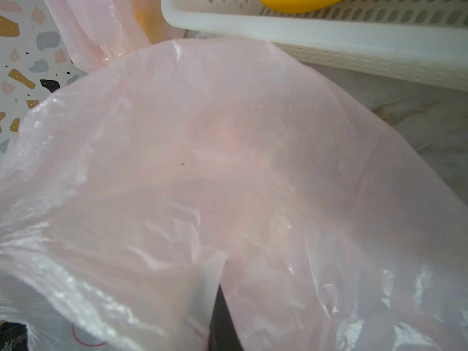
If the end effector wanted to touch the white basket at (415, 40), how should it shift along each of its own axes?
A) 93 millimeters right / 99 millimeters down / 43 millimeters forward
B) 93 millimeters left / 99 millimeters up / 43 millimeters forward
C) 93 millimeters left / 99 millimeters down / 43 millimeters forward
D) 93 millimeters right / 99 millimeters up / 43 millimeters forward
D
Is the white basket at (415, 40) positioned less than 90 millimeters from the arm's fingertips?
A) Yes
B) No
B
